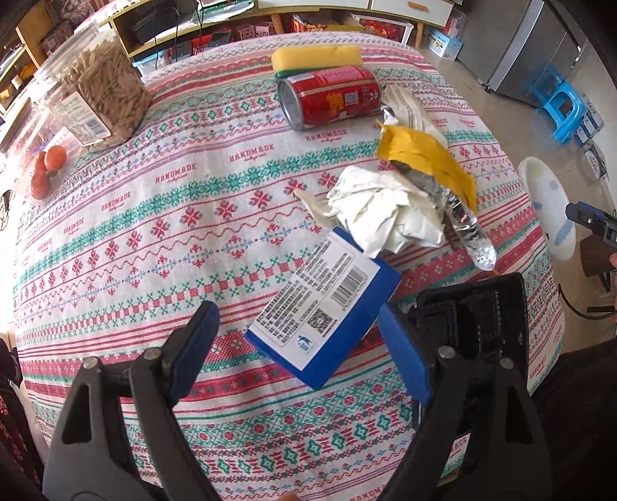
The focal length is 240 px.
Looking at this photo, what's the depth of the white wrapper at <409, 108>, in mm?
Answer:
187 mm
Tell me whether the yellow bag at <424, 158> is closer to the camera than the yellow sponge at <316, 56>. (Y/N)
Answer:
Y
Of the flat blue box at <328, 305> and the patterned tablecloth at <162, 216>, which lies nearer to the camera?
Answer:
the flat blue box
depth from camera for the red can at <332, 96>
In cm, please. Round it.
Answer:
17 cm
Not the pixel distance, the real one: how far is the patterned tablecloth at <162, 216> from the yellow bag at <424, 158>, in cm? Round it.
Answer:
20 cm
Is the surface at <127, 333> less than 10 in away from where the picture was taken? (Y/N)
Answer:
Y
